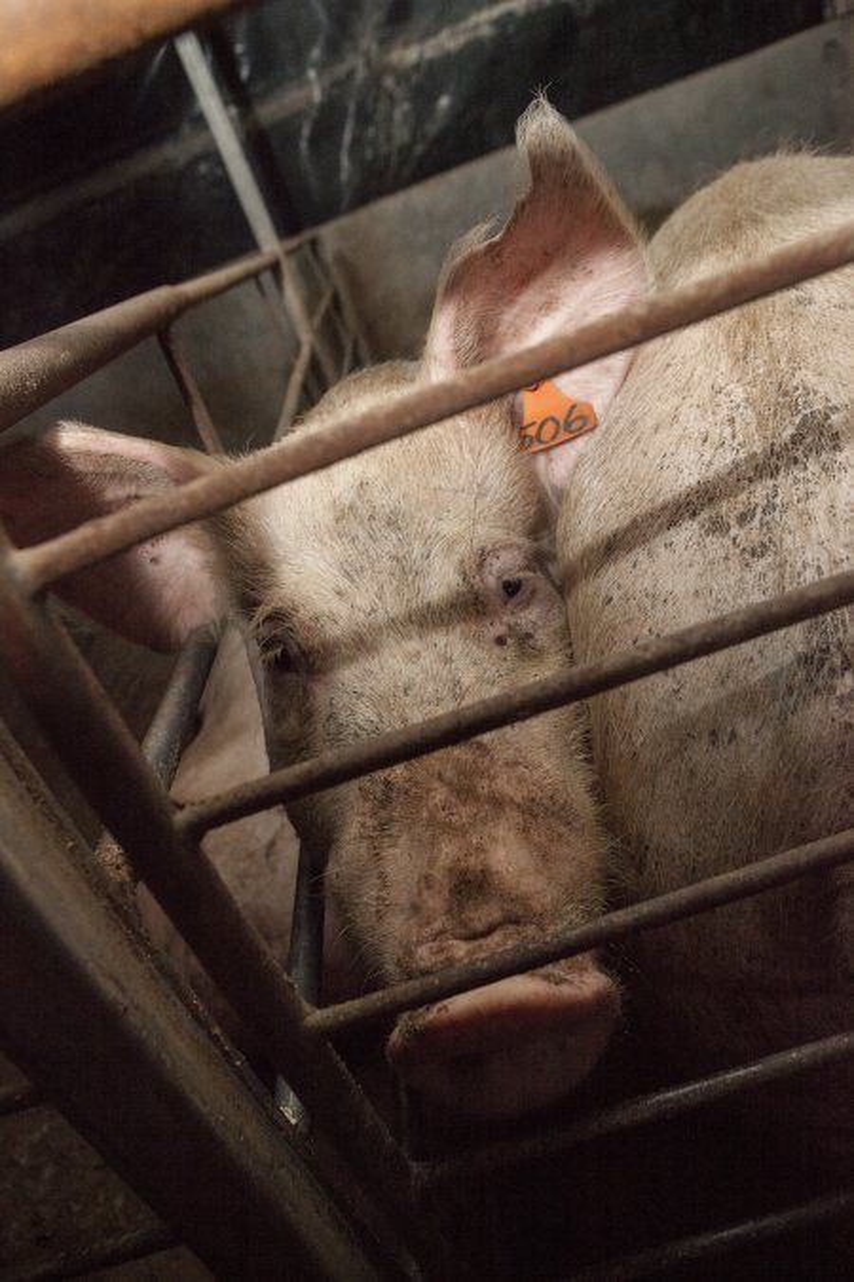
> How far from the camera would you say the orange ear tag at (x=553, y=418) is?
72.1 cm.
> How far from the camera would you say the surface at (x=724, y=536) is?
51.1 cm.
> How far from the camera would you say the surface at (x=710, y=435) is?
52.5 cm.
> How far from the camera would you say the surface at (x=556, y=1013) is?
49.9 cm.
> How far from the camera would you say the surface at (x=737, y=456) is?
51.3 cm.
